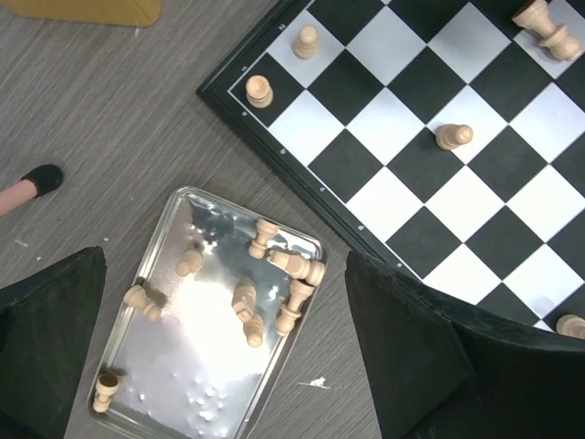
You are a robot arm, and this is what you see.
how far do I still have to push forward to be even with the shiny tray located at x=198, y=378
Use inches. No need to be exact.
Approximately 1 inch.
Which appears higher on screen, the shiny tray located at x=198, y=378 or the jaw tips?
The jaw tips are higher in the photo.
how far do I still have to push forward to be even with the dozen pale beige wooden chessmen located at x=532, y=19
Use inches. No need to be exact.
Approximately 6 inches.
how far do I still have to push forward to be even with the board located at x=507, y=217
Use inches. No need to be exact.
Approximately 3 inches.
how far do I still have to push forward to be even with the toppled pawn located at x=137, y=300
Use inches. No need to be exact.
Approximately 2 inches.
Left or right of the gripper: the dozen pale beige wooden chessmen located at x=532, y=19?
Right.
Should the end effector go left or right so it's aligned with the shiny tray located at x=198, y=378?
Left.
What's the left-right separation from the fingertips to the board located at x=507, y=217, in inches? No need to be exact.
Right: 7 inches.
